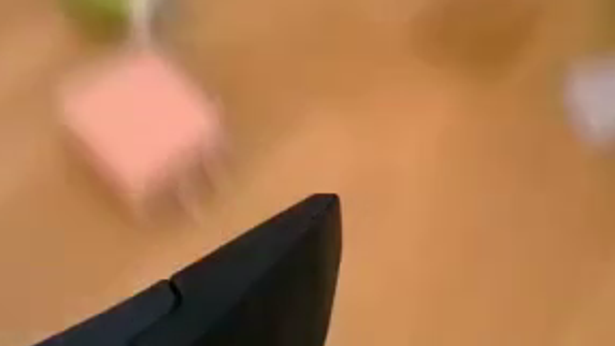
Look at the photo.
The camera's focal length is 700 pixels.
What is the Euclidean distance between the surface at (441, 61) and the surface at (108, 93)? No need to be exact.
About 6 inches.

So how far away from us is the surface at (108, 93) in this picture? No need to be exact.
That's 10 inches.

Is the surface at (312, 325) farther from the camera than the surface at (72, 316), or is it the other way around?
The surface at (72, 316) is farther.

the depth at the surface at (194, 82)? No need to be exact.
I'd estimate 11 inches.

